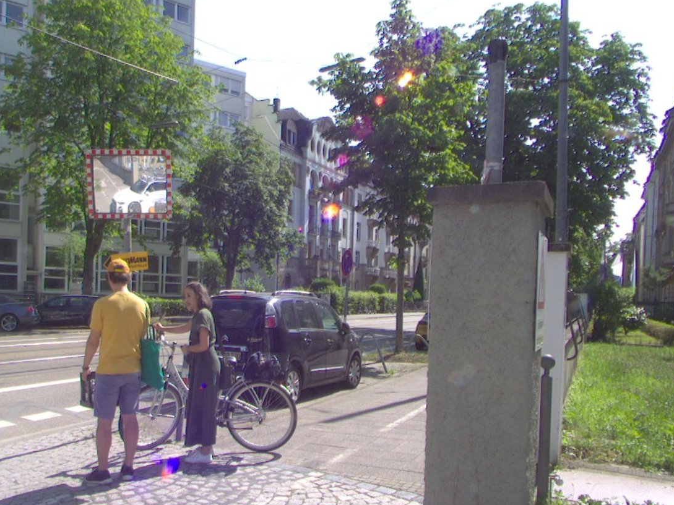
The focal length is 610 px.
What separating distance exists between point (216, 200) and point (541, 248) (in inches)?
1355

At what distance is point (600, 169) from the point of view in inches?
1065

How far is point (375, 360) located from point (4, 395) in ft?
32.2

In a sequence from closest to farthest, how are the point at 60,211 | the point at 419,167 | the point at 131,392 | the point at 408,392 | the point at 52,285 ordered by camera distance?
the point at 131,392, the point at 408,392, the point at 419,167, the point at 60,211, the point at 52,285

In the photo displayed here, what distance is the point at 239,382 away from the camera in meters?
5.79

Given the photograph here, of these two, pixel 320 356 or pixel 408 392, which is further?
pixel 408 392

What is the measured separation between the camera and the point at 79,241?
122ft

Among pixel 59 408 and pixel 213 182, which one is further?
pixel 213 182

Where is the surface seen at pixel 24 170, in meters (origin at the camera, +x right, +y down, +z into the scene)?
(-14.78, -3.79, 27.32)

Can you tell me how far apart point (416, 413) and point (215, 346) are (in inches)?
146

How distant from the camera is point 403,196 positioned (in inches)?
645

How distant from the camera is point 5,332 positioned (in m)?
19.8

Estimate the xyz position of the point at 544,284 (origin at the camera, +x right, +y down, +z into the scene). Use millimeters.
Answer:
(860, 138, 2718)

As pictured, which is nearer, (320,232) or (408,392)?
(408,392)

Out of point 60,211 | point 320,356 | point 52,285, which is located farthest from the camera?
point 52,285

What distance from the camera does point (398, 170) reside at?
1553 centimetres

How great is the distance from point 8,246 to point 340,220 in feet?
140

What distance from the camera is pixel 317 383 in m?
9.51

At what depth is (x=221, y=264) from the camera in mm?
45666

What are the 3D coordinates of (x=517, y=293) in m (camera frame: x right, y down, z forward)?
(0.77, 0.18, 2.80)

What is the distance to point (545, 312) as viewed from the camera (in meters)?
2.72

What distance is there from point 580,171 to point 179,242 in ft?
72.4

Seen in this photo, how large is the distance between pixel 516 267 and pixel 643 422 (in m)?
5.03
